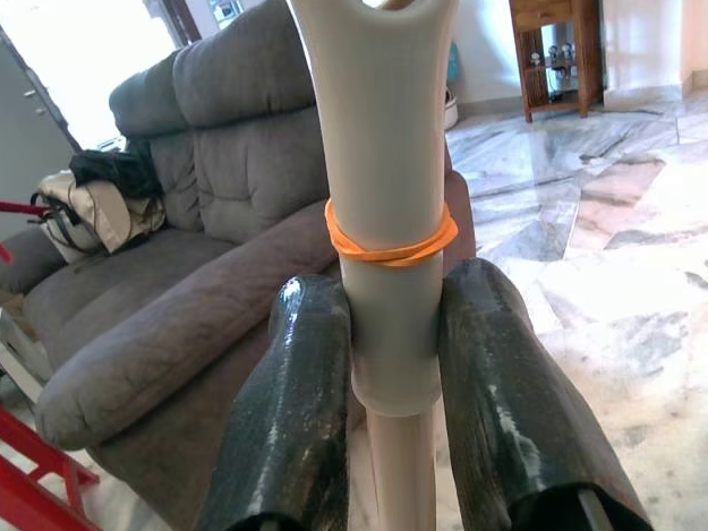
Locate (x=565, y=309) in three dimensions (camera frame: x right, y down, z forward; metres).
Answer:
(0.550, 0.115, 1.182)

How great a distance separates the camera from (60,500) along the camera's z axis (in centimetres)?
97.5

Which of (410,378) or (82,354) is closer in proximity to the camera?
(410,378)

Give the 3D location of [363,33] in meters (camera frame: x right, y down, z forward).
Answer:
(0.001, -0.032, 0.062)

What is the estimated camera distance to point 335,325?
0.082m

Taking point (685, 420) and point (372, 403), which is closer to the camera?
point (372, 403)

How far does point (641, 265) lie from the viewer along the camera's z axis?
1.220m

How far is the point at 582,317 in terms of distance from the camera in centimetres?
114.0

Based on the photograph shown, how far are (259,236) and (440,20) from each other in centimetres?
84.0

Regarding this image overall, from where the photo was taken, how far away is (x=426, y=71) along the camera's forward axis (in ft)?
0.223

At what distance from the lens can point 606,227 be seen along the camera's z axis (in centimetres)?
142.1

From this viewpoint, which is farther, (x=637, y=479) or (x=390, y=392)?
(x=637, y=479)

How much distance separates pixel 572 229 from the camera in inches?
57.92

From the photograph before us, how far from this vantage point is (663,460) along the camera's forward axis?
2.630ft

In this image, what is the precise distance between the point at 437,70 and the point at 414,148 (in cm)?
1.2

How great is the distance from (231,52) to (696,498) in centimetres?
117.0

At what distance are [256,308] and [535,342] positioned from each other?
72.9 cm

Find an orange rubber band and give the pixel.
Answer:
(386, 256)
